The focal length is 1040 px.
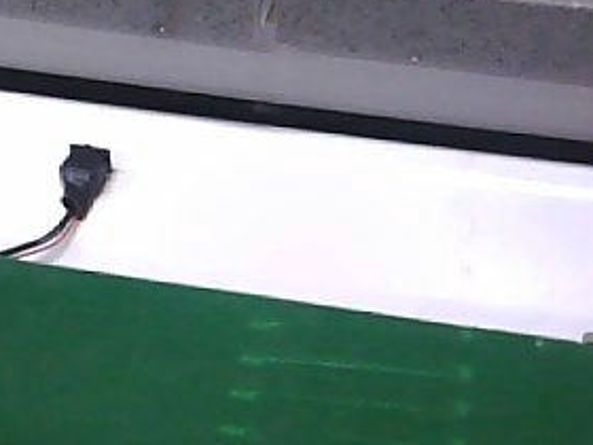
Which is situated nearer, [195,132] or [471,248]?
[471,248]

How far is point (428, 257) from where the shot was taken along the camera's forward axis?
1.607ft

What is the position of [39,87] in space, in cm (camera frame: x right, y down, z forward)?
(-14.1, -7.3, 57.9)

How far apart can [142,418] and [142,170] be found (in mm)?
215

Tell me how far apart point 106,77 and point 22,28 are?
1.95 inches

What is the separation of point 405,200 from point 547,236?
70mm

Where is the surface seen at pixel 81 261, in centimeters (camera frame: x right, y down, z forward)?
(-10.1, 1.8, 48.8)

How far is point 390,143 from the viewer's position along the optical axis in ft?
1.791

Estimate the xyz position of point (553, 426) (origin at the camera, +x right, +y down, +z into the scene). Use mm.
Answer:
(84, 67, 340)

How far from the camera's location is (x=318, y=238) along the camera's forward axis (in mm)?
499

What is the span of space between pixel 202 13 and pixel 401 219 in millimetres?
136

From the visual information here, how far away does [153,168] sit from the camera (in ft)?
1.751

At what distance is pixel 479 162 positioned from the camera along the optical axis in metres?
0.535

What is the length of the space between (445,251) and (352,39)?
0.356ft

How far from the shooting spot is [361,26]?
49.3cm

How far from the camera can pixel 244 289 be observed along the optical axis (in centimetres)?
47.7

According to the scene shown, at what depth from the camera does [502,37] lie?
18.99 inches

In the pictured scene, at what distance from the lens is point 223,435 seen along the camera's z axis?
336 mm

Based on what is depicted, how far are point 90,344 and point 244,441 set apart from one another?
2.67 inches
